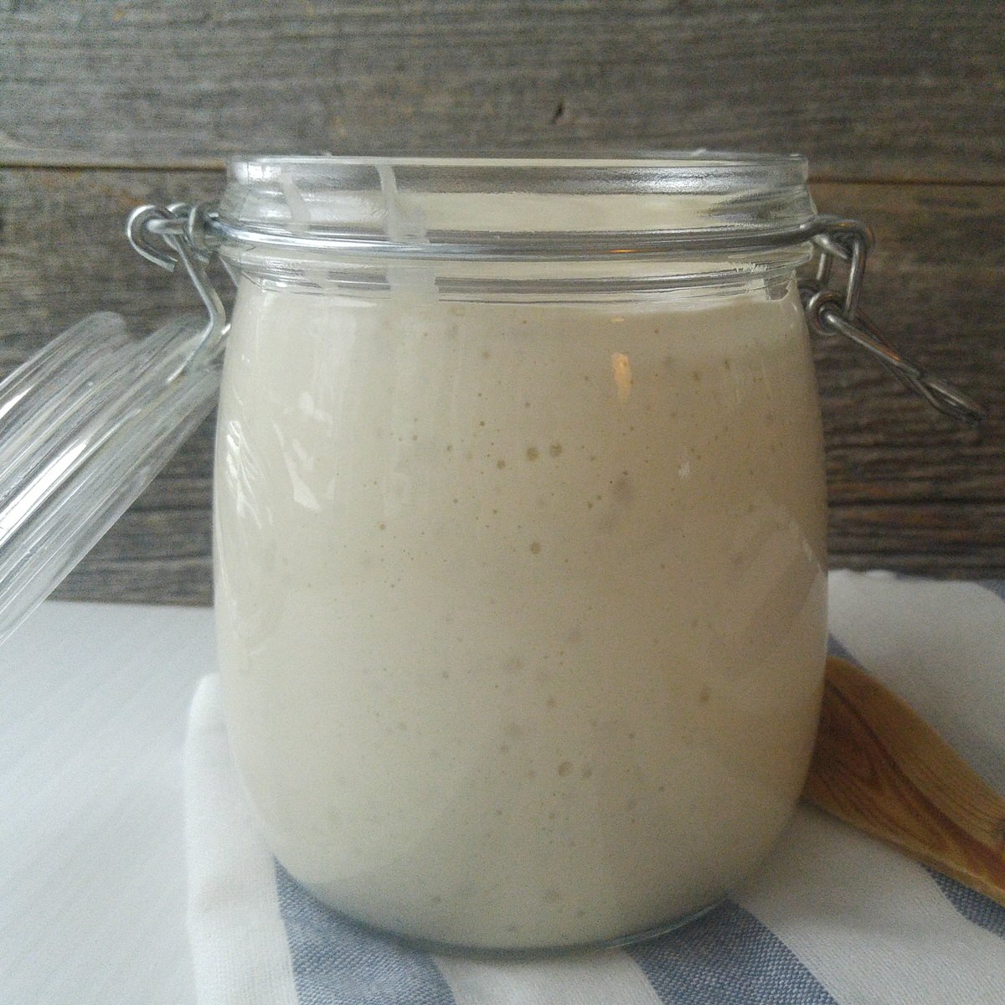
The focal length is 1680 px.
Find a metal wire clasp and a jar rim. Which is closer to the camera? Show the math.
Metal wire clasp: pixel (858, 325), depth ≈ 32.6 cm
Jar rim: pixel (518, 205), depth ≈ 27.9 cm
Compare the depths: 27.9 < 32.6
Answer: jar rim
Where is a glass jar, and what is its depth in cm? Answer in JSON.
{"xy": [517, 536], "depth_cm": 27.6}
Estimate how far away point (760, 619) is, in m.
0.30
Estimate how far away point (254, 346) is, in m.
0.30
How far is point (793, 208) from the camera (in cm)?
30.0
